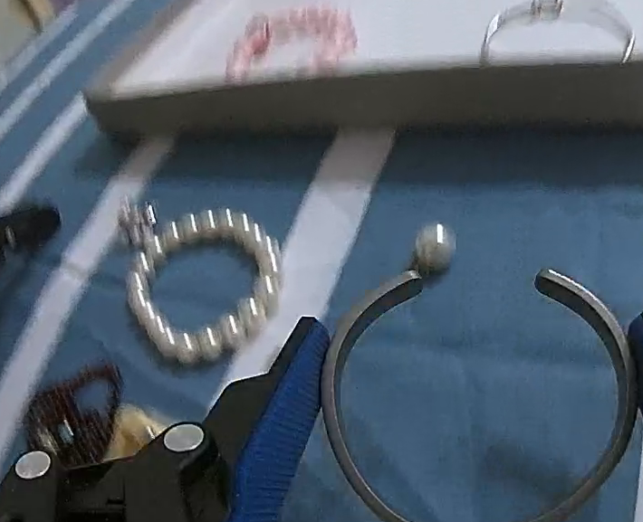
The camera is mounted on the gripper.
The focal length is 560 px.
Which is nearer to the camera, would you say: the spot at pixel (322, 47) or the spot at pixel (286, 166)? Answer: spot at pixel (286, 166)
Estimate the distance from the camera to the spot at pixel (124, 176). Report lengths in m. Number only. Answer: 0.292
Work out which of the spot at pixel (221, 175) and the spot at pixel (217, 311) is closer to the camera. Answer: spot at pixel (217, 311)
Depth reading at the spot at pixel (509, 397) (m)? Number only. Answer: 0.143
